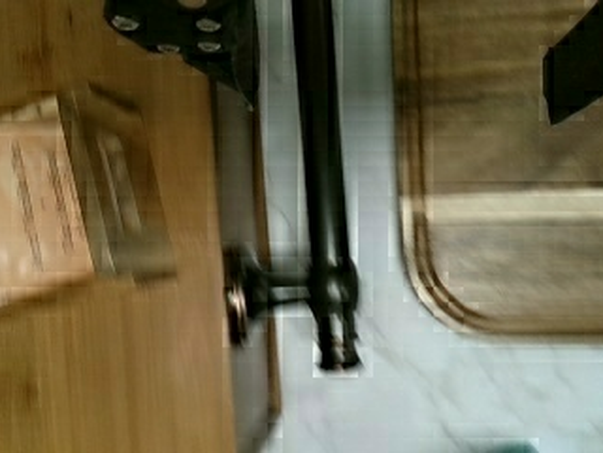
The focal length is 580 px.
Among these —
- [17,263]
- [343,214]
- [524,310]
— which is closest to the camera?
[17,263]

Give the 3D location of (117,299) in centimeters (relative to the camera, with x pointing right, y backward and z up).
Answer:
(-8.3, -26.2, -3.3)

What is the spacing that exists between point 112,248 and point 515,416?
27.9 cm

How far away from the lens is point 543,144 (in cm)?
35.1

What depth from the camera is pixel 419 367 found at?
0.372 m

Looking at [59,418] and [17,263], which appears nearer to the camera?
[17,263]

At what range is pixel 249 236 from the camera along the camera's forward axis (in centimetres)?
33.8

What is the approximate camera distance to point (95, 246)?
0.667 ft

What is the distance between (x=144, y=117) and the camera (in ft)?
0.867

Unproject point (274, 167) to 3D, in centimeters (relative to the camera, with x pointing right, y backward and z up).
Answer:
(-1.8, -38.2, 3.9)

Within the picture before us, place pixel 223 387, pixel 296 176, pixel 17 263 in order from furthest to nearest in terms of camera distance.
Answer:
pixel 296 176
pixel 223 387
pixel 17 263

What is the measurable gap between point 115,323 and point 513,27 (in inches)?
11.12

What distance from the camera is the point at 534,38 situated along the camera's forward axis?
1.155 feet

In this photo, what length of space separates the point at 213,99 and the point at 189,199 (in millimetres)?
48

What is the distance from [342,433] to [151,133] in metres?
0.230

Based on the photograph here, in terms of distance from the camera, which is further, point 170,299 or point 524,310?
point 524,310

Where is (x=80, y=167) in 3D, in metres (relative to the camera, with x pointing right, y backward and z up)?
(-0.079, -0.206, 0.021)

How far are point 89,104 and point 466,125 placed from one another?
0.228 metres

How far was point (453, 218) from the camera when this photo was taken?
1.169 ft

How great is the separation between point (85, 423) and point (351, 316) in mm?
136

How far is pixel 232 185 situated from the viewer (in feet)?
0.979

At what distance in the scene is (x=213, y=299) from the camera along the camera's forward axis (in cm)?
25.8

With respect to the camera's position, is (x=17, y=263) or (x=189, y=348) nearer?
(x=17, y=263)
